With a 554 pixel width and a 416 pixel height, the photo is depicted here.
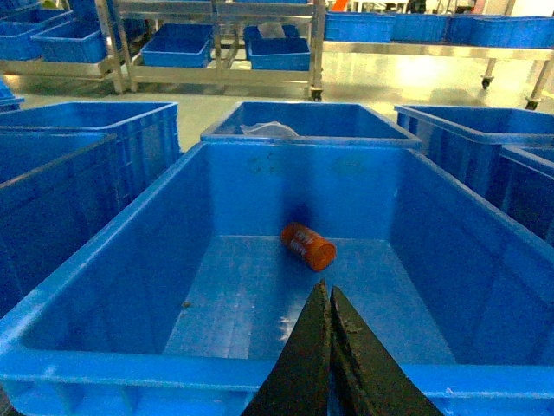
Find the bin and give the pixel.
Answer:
(172, 368)

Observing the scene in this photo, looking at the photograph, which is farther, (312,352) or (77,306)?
(77,306)

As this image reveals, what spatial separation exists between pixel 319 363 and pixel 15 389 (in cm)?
16.0

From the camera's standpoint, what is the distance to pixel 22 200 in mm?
356

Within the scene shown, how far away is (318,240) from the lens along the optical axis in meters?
0.493

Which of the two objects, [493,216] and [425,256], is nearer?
[493,216]

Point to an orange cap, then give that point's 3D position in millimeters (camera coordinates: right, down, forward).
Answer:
(307, 246), at (35, 44, 496)

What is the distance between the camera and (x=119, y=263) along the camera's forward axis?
0.256 meters

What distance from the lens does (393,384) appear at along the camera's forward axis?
0.065m

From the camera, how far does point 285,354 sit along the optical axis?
0.239 ft

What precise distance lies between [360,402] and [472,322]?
1.043ft

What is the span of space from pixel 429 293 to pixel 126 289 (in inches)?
13.23

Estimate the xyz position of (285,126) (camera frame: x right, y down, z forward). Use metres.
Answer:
(0.004, -0.193, 0.759)

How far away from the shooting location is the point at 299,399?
0.060 meters

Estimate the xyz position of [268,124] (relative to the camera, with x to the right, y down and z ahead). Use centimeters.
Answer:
(-3.3, -20.3, 77.4)

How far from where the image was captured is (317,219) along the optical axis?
0.567 meters

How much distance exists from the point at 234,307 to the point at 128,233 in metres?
0.200

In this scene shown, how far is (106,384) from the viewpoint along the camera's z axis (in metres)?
0.147

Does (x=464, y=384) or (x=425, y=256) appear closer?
(x=464, y=384)
